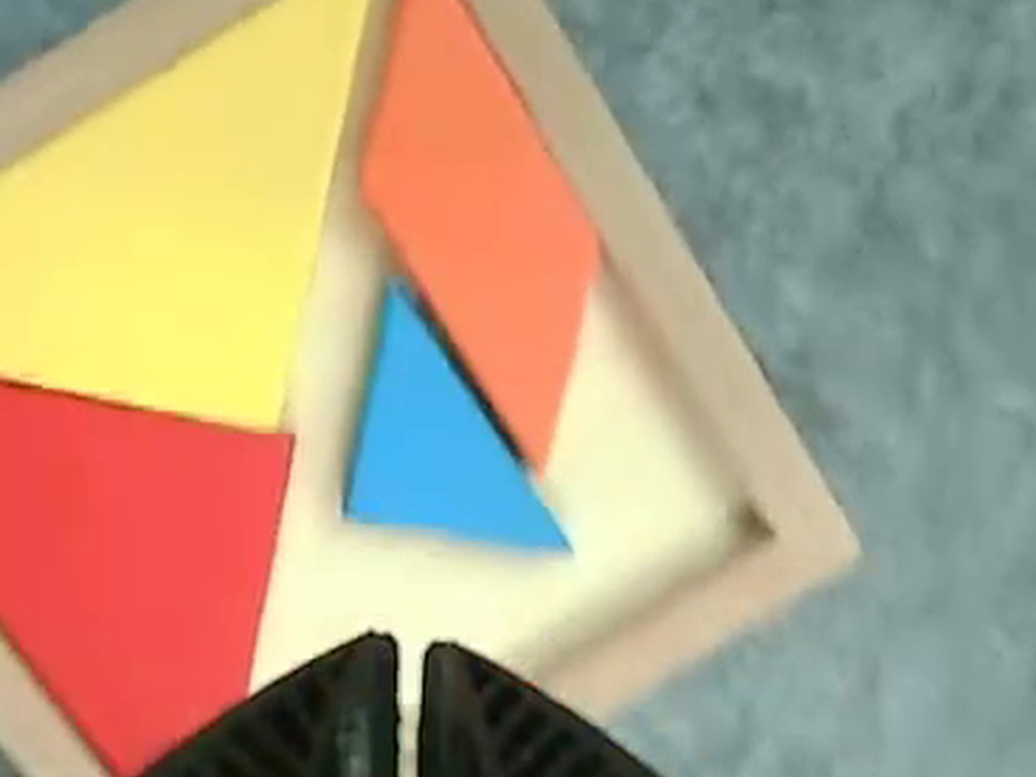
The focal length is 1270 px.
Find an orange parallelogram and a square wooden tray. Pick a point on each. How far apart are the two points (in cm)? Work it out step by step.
Orange parallelogram: at (477, 226), depth ≈ 17.6 cm
Square wooden tray: at (713, 389), depth ≈ 18.5 cm
Gap in the image plane ≈ 4.1 cm
Depth gap = 18.5 - 17.6 = 0.9 cm
Total distance = √(gap in the image plane² + depth gap²) = √(4.1² + 0.9²) = 4.2 cm
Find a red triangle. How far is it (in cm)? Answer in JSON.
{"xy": [83, 533], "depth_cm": 17.8}
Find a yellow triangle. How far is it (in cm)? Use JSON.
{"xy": [139, 237], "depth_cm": 17.2}
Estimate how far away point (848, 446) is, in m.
0.197
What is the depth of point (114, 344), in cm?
17.4
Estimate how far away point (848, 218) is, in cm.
19.1
